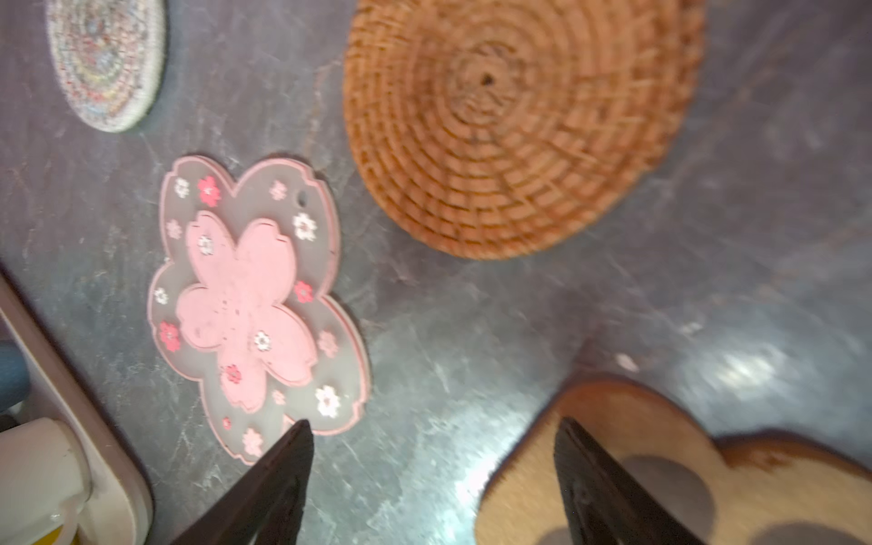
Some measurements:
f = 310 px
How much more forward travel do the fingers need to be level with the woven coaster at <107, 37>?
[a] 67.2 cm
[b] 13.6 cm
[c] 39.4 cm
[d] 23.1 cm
[b] 13.6 cm
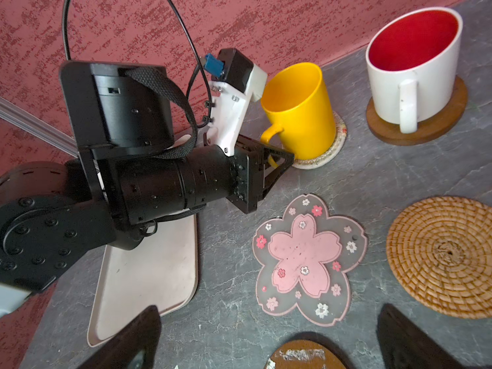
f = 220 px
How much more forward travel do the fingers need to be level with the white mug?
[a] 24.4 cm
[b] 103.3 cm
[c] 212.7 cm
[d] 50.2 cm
[a] 24.4 cm
